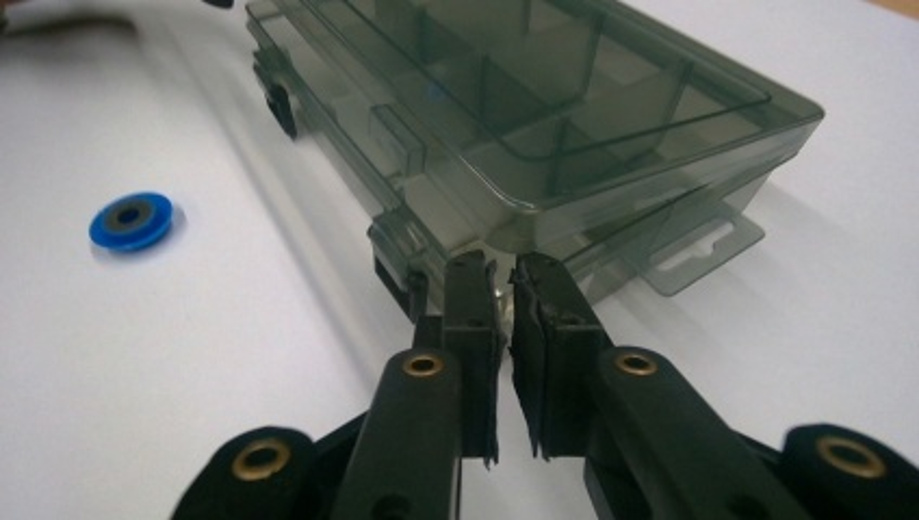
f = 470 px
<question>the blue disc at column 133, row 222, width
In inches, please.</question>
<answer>~1.1 inches</answer>
